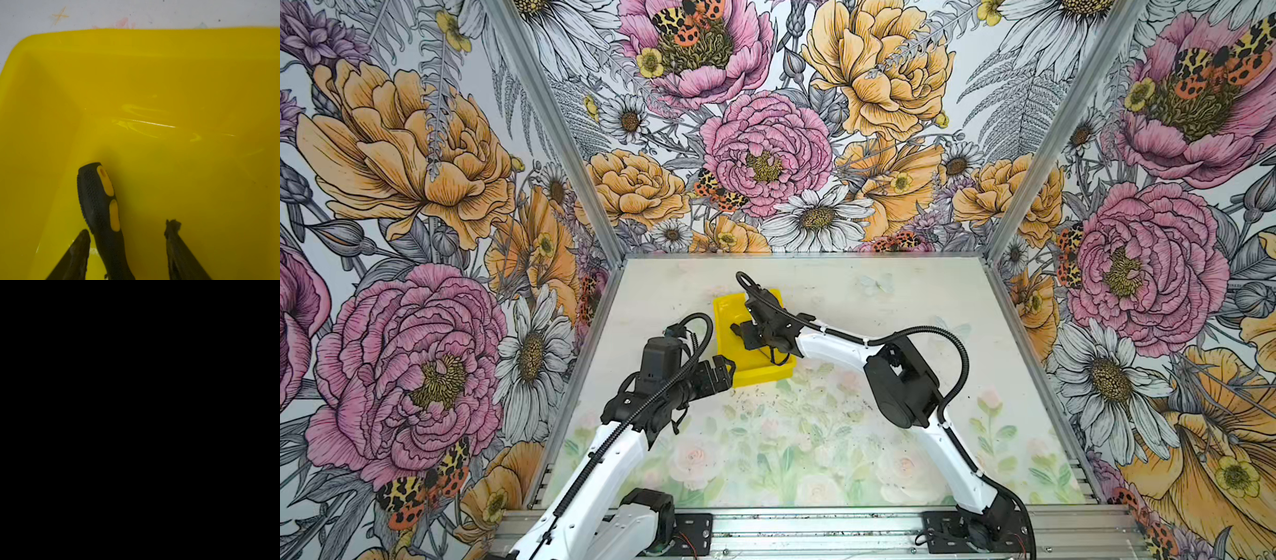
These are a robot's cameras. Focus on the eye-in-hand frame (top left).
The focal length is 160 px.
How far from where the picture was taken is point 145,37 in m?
0.08

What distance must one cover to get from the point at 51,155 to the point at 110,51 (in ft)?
0.29

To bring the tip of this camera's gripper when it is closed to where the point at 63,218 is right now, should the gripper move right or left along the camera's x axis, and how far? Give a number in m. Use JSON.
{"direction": "left", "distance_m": 0.056}

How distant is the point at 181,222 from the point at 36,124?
0.12 m

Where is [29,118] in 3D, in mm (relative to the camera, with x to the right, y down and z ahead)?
(-75, -13, 100)

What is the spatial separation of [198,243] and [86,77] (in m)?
0.12

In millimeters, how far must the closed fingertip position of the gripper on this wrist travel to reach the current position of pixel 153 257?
33

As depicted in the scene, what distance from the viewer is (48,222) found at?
126mm

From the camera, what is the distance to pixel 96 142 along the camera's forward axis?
0.455 feet

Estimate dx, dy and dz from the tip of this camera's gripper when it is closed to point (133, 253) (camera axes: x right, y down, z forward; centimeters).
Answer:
(0.3, 2.3, 1.9)

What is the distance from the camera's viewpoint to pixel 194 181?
0.383 feet

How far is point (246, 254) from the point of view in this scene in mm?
98

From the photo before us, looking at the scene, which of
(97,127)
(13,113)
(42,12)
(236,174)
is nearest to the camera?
(13,113)

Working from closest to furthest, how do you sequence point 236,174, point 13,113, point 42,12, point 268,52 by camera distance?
point 268,52
point 13,113
point 236,174
point 42,12

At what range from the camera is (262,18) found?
0.16m

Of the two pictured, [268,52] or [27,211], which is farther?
[27,211]

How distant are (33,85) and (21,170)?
0.06 metres

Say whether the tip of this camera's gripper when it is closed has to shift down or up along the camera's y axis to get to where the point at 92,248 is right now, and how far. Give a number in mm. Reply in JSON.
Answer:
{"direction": "down", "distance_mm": 25}

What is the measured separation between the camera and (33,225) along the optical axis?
115mm

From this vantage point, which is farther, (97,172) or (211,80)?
(97,172)

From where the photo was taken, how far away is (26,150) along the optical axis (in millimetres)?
102

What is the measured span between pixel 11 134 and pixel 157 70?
9.5 centimetres

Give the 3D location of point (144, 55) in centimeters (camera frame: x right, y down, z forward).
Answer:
(0.2, -3.8, 7.7)

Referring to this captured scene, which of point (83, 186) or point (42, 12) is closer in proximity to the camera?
point (83, 186)

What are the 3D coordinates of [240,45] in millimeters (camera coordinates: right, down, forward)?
(40, -36, 68)

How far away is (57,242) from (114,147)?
0.09 meters

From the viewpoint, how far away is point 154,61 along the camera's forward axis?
79 millimetres
